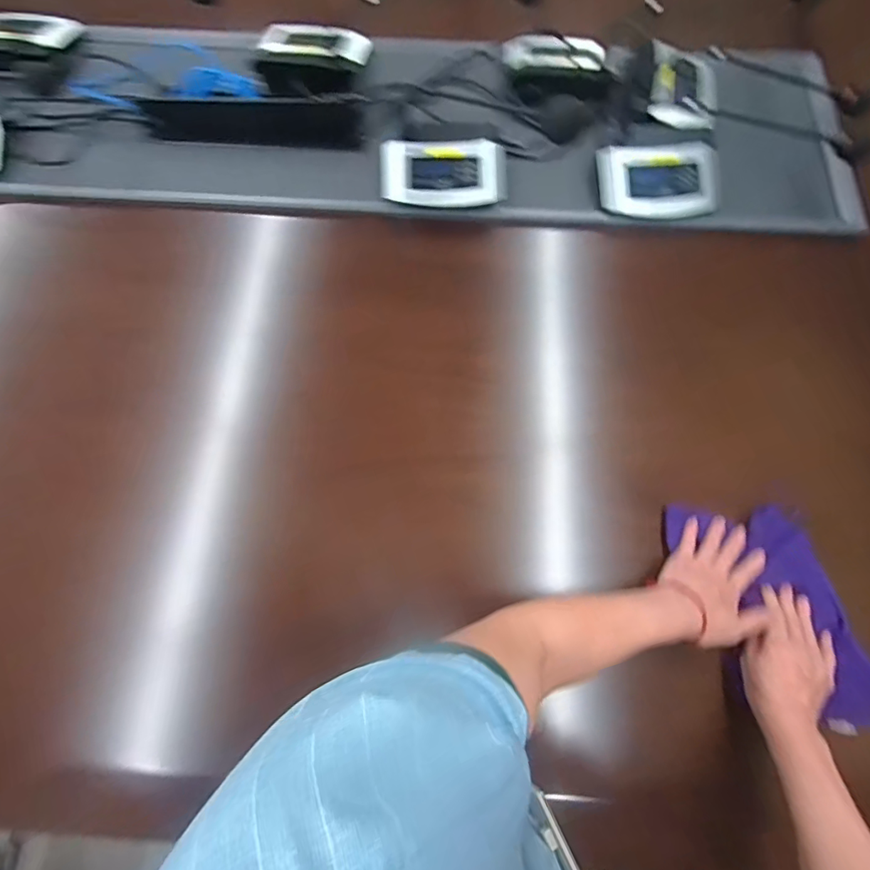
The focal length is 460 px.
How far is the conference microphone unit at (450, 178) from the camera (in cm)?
74.9
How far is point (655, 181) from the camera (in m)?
0.737
